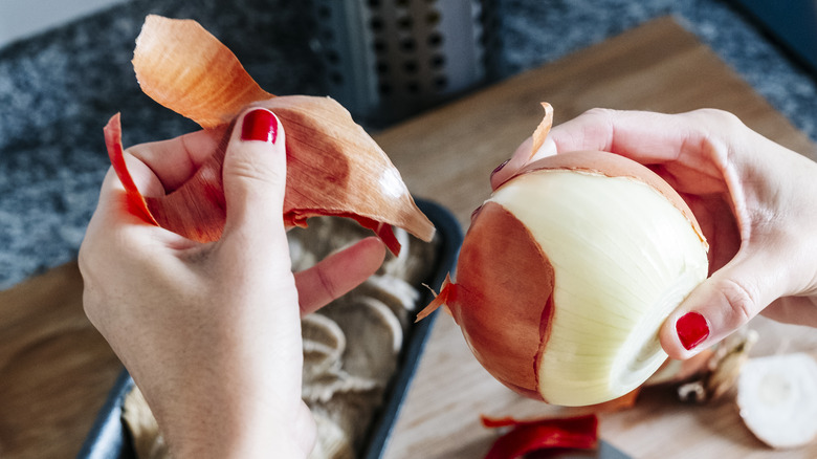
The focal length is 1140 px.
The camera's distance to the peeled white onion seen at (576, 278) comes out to 38.1 cm.
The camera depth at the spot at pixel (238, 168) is 39.7 cm.
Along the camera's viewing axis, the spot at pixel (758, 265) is 42.5 cm out.
